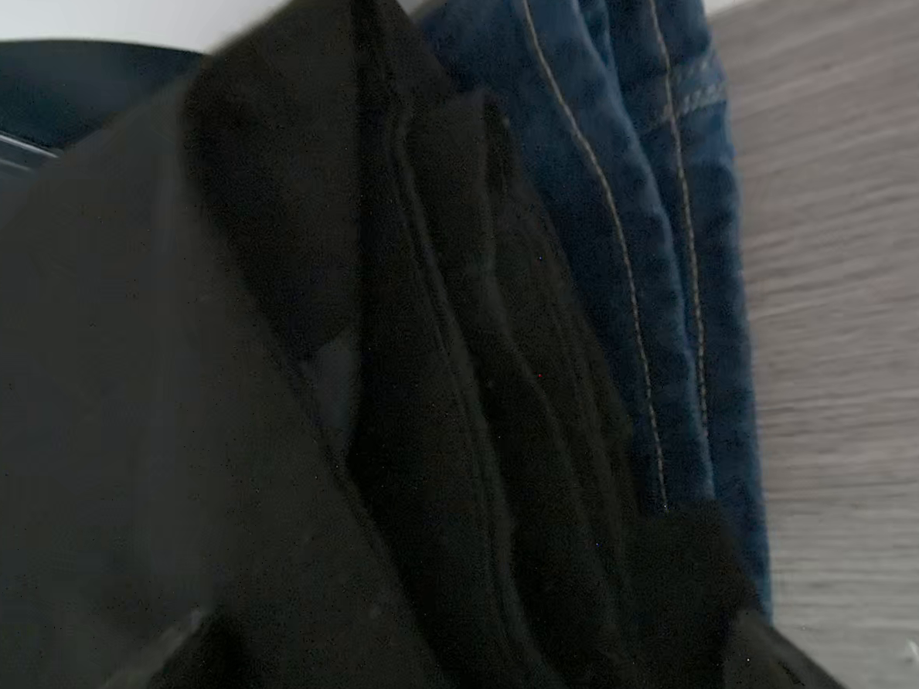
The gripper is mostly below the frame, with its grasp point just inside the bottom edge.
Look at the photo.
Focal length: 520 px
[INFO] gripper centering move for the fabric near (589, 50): 3.1 centimeters right; 9.3 centimeters up
